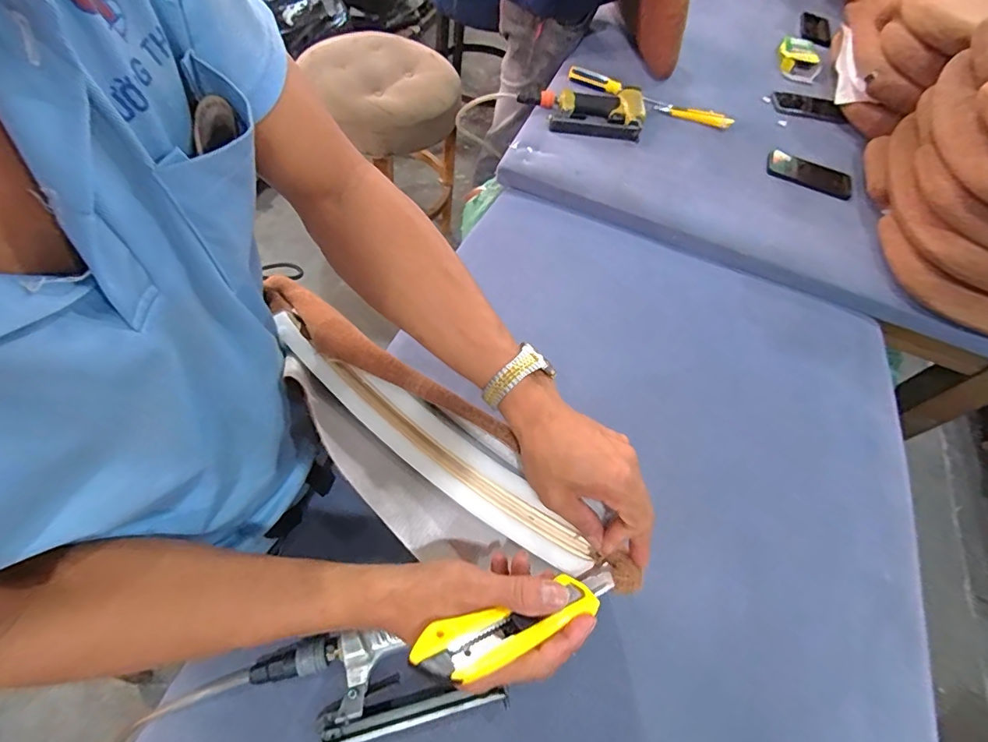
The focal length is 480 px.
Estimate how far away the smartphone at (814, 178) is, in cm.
95.9
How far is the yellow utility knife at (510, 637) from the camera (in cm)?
31.6
